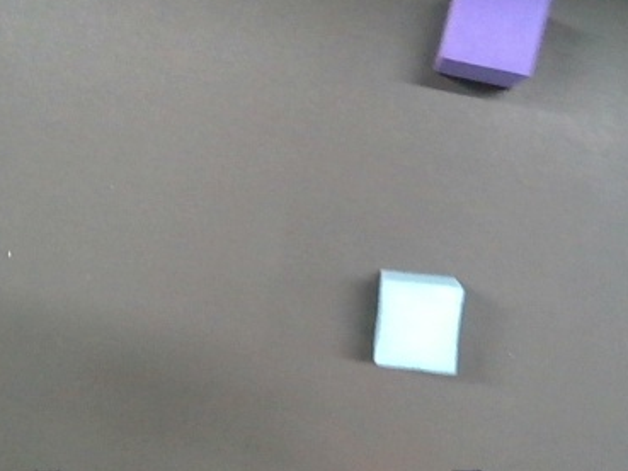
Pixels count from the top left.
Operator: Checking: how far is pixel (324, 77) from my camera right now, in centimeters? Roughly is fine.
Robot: 52
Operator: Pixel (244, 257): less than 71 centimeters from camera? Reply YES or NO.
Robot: YES
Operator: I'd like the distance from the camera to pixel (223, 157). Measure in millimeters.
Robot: 535
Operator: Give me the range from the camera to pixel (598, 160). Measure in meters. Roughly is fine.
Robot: 0.51
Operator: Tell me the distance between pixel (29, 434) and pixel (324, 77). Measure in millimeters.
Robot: 401
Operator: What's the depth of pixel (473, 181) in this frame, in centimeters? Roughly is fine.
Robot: 52
